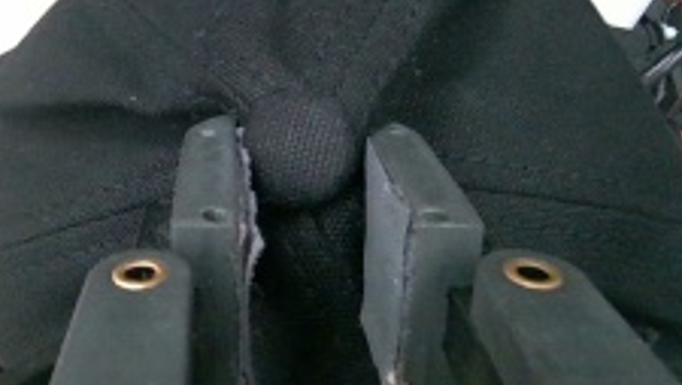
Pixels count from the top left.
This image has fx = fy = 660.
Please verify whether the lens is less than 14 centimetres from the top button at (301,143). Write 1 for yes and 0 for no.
1

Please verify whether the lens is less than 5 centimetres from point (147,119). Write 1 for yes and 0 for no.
0

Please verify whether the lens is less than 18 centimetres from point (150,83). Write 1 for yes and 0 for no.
1

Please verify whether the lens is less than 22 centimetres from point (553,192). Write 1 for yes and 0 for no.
1

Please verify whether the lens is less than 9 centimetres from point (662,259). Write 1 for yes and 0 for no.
0

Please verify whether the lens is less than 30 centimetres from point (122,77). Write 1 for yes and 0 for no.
1

